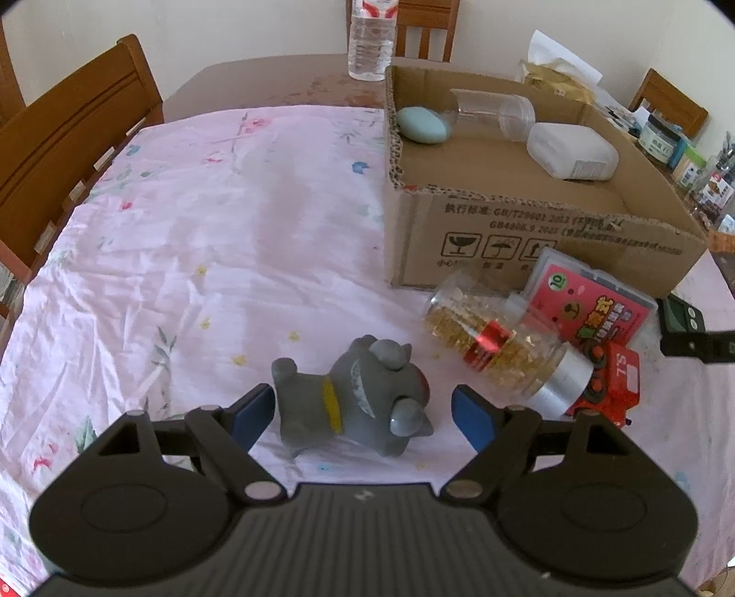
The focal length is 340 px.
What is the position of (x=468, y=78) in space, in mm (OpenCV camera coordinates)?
(112, -249, 295)

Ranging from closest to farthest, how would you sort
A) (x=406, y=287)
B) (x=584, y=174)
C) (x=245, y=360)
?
(x=245, y=360), (x=406, y=287), (x=584, y=174)

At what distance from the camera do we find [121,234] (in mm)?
229

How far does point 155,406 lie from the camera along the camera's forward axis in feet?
0.516

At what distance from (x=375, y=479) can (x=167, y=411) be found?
11.5 cm

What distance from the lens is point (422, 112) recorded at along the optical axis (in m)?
0.284

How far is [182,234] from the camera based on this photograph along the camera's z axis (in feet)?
0.747

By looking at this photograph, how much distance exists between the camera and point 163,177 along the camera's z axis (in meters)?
0.272

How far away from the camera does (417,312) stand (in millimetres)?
205

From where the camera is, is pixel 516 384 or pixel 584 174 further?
pixel 584 174

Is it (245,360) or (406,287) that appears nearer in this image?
(245,360)

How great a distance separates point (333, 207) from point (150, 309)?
0.496 ft

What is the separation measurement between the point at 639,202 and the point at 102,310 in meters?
0.463

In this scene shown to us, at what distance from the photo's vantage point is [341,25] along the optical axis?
0.889m

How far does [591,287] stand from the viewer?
0.167 m

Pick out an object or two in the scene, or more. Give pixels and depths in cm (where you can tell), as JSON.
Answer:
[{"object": "cardboard box", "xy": [528, 239], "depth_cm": 17.1}, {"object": "red card case", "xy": [592, 307], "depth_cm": 17.2}, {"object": "grey toy dog", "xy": [353, 400], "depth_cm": 13.2}, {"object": "water bottle", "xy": [371, 42]}, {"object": "red toy truck", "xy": [611, 380], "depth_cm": 15.2}, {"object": "clear tube", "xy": [494, 112]}]

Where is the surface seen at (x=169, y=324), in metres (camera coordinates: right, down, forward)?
(-0.120, 0.009, 0.186)

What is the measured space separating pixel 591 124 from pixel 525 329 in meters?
0.331
